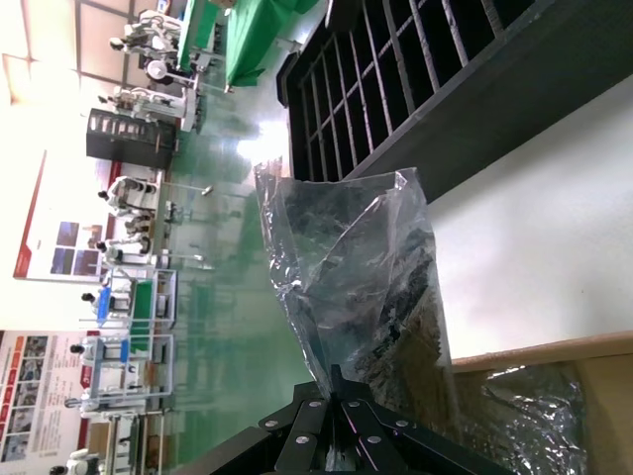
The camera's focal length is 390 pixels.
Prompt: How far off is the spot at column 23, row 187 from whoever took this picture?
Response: 6.58 meters

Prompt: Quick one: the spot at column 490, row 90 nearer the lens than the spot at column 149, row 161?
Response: Yep

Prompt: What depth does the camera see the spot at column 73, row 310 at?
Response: 6.37 meters

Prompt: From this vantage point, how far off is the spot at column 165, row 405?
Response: 5.93 meters

